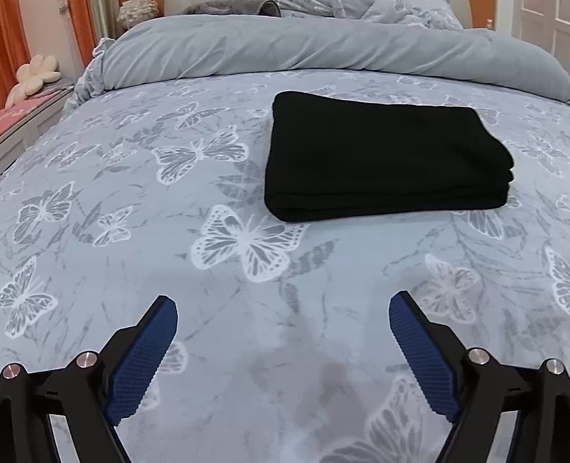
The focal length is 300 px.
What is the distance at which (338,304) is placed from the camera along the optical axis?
0.236 m

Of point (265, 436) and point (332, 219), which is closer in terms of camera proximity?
point (265, 436)

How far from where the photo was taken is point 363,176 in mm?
292

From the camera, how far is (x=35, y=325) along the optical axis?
0.220 meters

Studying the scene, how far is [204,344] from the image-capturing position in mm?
217

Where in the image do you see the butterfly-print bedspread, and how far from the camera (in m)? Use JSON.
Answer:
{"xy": [136, 198], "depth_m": 0.362}

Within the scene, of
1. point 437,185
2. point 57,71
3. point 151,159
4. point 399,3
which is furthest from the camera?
point 57,71

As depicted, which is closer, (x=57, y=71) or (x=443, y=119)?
(x=443, y=119)

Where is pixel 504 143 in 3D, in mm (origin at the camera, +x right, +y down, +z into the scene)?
(388, -148, 411)

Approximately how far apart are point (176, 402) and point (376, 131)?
1.138 ft

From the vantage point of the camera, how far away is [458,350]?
7.4 cm

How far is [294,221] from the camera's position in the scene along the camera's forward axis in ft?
1.011

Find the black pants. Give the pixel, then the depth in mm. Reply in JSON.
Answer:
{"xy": [382, 156], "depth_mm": 307}

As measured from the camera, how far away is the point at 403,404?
170mm

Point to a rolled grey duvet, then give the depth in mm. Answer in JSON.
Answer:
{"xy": [333, 46], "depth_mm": 717}

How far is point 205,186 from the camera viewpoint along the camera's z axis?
36.9cm

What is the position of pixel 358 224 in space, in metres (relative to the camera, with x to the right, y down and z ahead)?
(0.074, -0.007, 0.300)

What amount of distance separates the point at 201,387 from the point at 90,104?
0.981m

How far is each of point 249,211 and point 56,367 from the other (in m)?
0.259

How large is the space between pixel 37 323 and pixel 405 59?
3.094 feet
